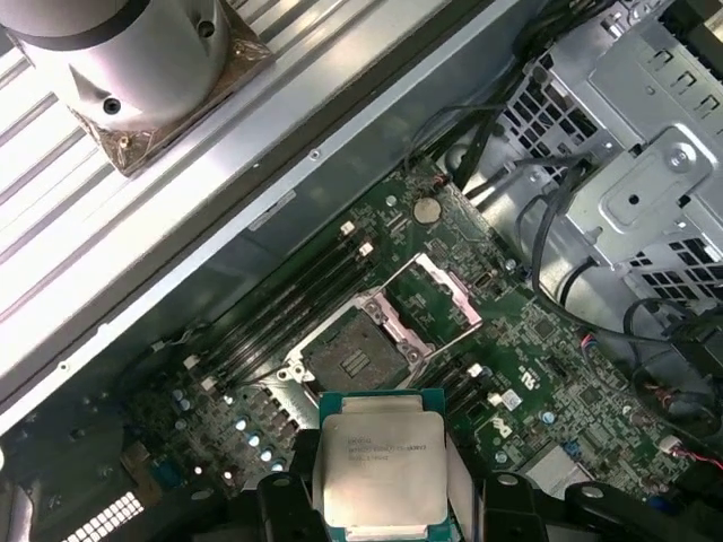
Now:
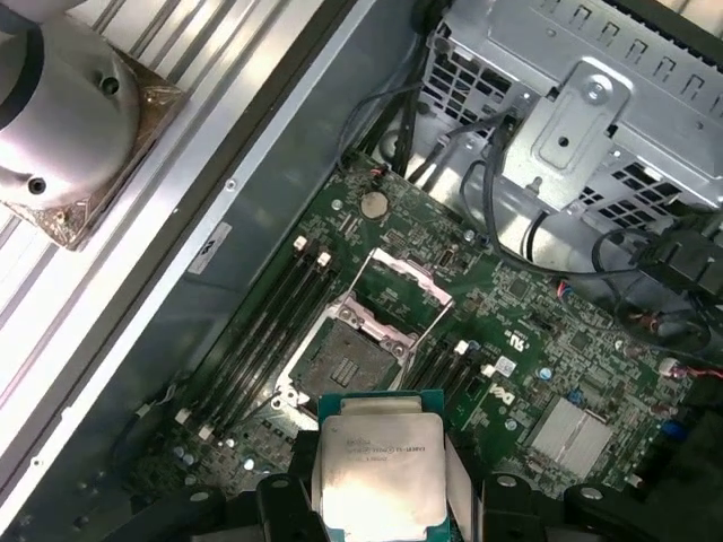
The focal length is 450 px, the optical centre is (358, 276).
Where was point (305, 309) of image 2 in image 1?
[334, 292]
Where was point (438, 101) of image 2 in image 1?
[516, 127]
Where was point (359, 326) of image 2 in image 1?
[381, 323]
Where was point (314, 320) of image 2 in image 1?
[340, 305]
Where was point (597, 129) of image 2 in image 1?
[669, 195]
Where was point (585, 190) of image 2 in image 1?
[638, 252]
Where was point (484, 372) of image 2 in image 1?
[490, 399]
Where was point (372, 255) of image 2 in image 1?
[415, 258]
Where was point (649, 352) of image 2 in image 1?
[654, 425]
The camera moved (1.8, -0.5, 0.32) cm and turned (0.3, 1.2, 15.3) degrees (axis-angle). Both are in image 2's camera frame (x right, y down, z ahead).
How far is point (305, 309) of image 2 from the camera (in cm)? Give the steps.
Same point in image 1: (334, 292)
Lens distortion: small
Without the rotation = (334, 292) rotated by (-0.3, -1.2, -15.3) degrees = (330, 301)
Disparity in x = 330 − 305 = 25 px
Pixels from centre = 330 − 358 = -28 px
Depth = (focal length × move right − pixels from centre × move ahead) / disparity = (450 × 1.8 − (-28) × 0.32) / 25 = (810 − (-8.96)) / 25 = 818.96 / 25 = 32.8 cm
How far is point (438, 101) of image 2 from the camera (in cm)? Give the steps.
Same point in image 1: (516, 127)
Lens distortion: small
Without the rotation = (516, 127) rotated by (-0.3, -1.2, -15.3) degrees = (461, 96)
Disparity in x = 461 − 438 = 23 px
Pixels from centre = 461 − 358 = 103 px
Depth = (focal length × move right − pixels from centre × move ahead) / disparity = (450 × 1.8 − 103 × 0.32) / 23 = (810 − 32.96) / 23 = 777.04 / 23 = 33.8 cm
